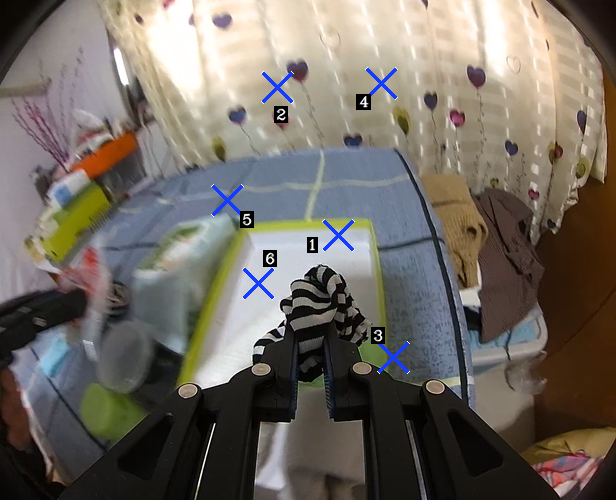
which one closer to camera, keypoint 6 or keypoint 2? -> keypoint 6
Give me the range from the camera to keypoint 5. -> approximately 408 millimeters
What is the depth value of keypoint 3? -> approximately 177 millimeters
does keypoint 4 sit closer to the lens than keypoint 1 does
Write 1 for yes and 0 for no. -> 0
